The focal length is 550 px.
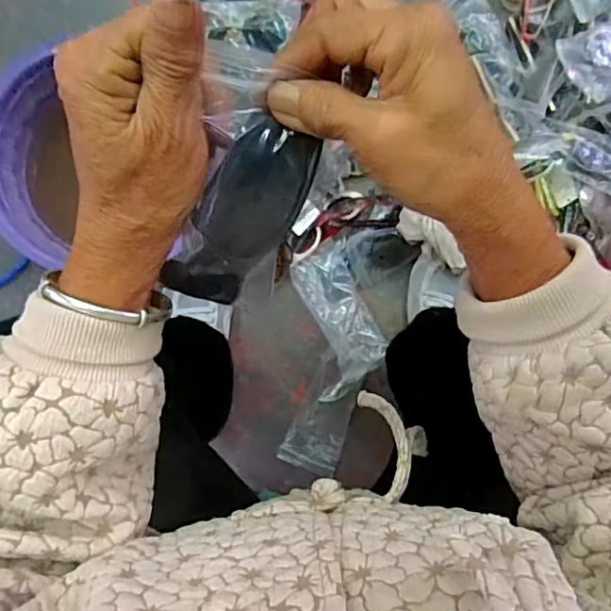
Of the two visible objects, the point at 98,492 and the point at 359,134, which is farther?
the point at 98,492

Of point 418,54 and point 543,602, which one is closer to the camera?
point 543,602

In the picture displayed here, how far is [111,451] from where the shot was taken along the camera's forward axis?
0.26 m

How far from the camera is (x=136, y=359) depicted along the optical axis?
0.27 m

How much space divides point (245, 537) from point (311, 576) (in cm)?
5.8

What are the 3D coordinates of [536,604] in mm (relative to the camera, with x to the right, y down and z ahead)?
(66, 85, 149)

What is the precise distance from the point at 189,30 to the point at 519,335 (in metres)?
0.18

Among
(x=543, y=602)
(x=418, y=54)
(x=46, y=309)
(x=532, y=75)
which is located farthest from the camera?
(x=532, y=75)

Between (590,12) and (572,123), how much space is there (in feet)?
0.46

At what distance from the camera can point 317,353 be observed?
2.497 feet

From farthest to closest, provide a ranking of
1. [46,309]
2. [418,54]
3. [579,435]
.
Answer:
1. [46,309]
2. [579,435]
3. [418,54]

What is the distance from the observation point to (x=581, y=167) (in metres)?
0.69

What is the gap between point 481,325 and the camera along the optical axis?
0.842 ft

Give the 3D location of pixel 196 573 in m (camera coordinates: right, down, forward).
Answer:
(-0.045, 0.112, 0.229)

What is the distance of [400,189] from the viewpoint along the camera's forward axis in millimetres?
218

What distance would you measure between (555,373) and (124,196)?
0.636 ft

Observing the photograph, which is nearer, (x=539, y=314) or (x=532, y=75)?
(x=539, y=314)

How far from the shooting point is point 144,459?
12.45 inches

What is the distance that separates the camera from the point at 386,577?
7.97 inches

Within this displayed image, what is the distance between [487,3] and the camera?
0.74 m

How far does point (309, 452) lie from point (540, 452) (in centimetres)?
51.7

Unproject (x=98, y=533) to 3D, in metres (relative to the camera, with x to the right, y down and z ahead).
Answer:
(-0.102, 0.114, 0.277)

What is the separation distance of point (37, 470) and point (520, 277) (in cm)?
22.7
